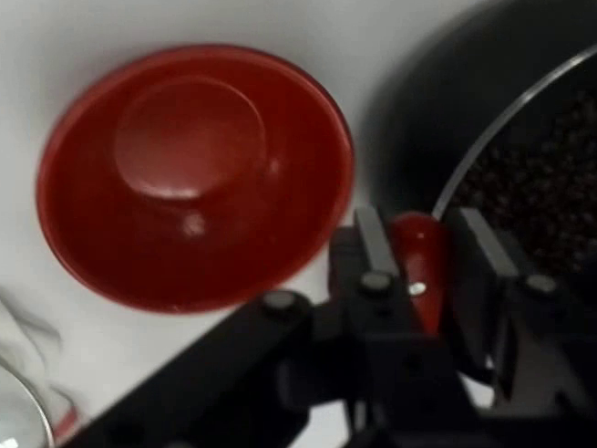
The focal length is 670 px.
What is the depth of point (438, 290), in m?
0.158
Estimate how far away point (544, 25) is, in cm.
31.8
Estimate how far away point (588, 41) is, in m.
0.291
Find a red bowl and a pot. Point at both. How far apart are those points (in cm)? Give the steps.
Red bowl: pixel (197, 169), depth: about 39.3 cm
Pot: pixel (537, 48), depth: about 30.6 cm
Difference in the image plane: about 17.6 cm
Depth difference = 39.3 - 30.6 = 8.7 cm
Straight-line distance = sqrt(difference in the image plane^2 + depth difference^2) = sqrt(17.6^2 + 8.7^2) = 19.6 cm
